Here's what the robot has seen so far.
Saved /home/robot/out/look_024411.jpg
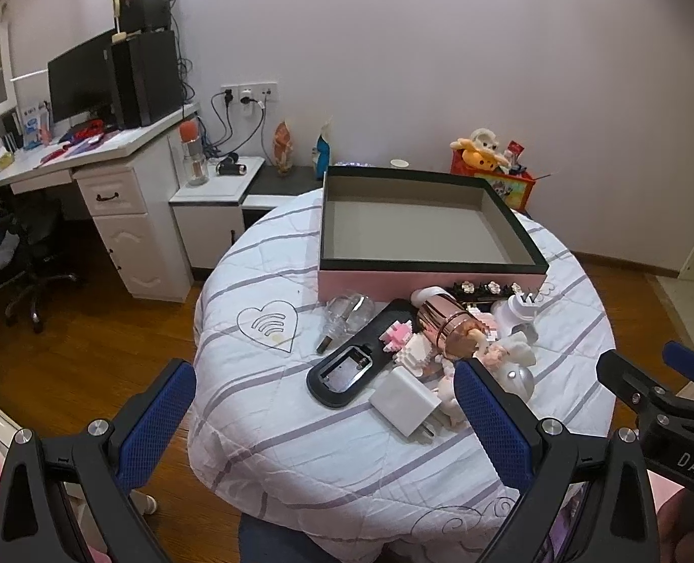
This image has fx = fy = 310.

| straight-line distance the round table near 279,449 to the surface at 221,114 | 134.7 centimeters. |
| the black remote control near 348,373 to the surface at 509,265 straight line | 21.6 centimeters. |
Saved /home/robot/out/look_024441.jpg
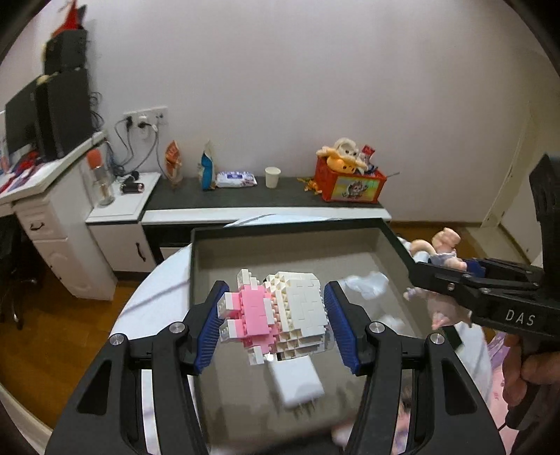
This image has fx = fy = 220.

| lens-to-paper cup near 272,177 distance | 100.8 centimeters. |
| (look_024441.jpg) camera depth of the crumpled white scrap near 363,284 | 22.9 centimeters. |
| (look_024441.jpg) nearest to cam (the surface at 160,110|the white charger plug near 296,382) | The white charger plug near 296,382. |
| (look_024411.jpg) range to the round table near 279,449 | 22.7 centimeters. |
